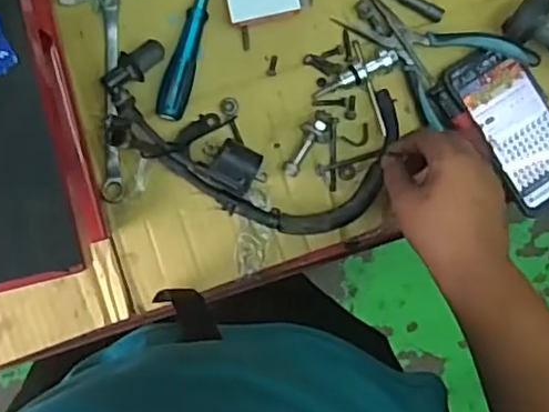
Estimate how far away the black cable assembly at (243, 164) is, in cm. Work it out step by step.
Endpoints: (105, 72), (399, 136)
Physical size ≈ 27.2 cm
Apparent size = √((399 − 105)² + (136 − 72)²) = 301 px
Focal length ≈ 660 px
Distance from the camera = focal length × physical size ÷ apparent size = 660 × 27.2 ÷ 301 = 59.6 cm
